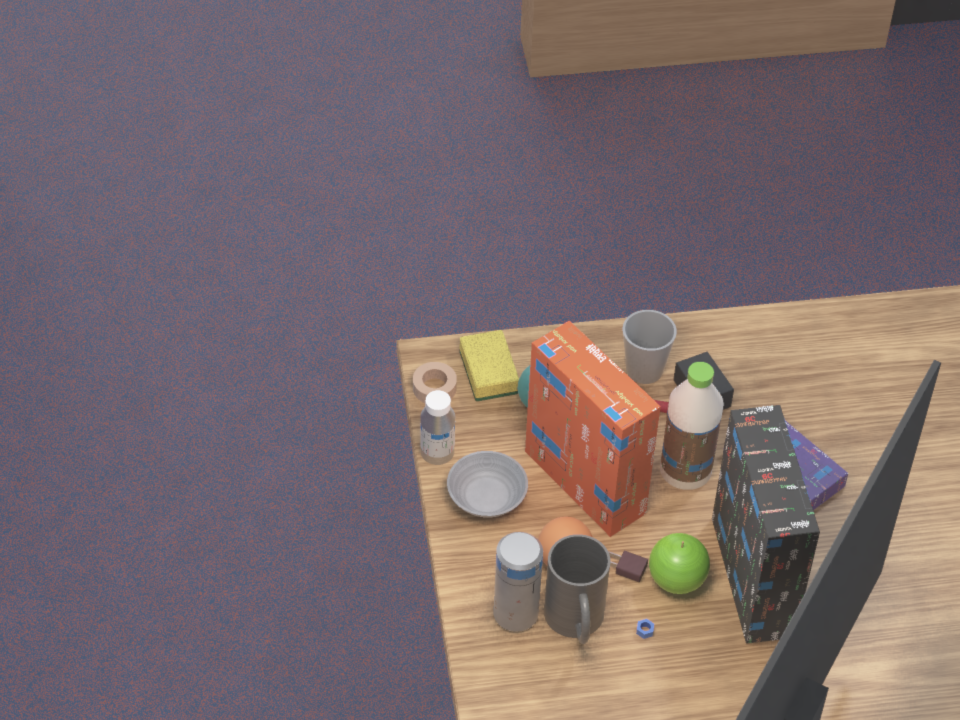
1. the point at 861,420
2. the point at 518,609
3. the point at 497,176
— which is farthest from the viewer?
the point at 497,176

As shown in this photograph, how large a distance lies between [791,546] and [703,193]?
200.1 cm

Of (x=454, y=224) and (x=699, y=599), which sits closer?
(x=699, y=599)

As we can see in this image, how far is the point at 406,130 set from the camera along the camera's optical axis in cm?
442.8

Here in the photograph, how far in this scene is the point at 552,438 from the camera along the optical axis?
2.641 m

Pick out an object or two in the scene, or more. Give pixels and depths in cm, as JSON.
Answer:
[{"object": "bottle", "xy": [437, 429], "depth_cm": 265.4}]

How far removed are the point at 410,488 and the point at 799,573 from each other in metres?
1.475

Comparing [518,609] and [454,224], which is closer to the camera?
[518,609]

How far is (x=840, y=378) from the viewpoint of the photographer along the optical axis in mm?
2813

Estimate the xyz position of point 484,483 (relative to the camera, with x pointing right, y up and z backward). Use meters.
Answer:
(0.006, -0.152, -2.686)

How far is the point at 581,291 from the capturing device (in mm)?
4155

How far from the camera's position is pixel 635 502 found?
2625 mm

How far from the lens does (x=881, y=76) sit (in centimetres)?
456.3

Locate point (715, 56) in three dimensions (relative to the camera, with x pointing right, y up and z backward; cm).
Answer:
(49.3, 63.5, -456.4)

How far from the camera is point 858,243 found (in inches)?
167.39

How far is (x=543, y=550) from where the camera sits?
2.574m

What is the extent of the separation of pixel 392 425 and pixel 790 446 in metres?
1.553

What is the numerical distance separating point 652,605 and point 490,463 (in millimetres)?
274
